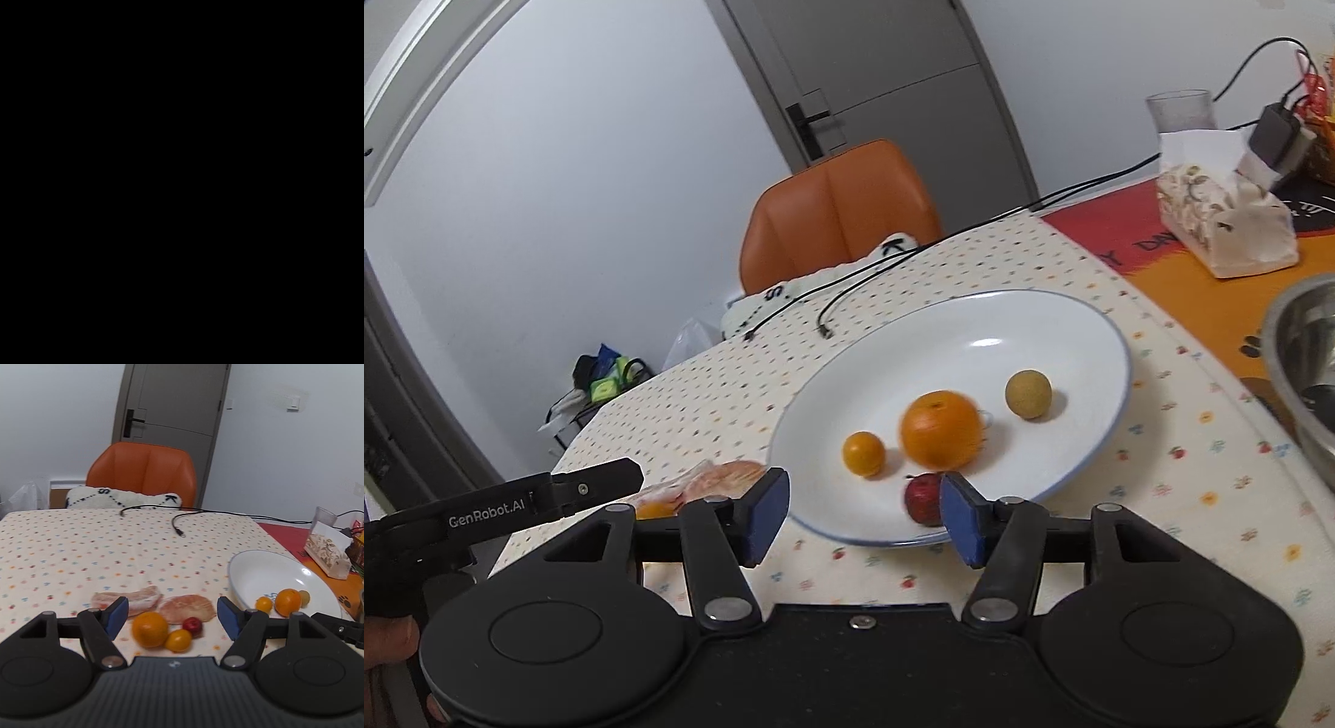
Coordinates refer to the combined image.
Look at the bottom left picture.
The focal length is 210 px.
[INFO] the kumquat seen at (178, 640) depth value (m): 0.196
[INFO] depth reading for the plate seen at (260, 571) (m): 0.348
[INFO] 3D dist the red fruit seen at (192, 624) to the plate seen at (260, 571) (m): 0.186
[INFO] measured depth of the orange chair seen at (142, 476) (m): 0.881
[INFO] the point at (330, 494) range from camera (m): 0.768
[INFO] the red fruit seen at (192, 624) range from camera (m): 0.218
